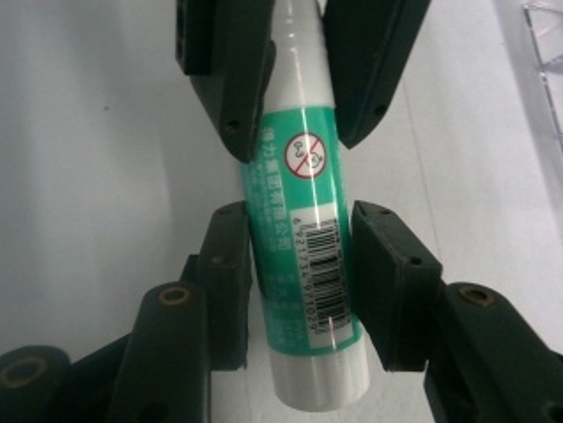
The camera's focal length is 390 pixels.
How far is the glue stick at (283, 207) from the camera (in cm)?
8.1
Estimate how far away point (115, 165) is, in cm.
12.0
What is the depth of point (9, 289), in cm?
10.2
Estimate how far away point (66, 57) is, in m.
0.12
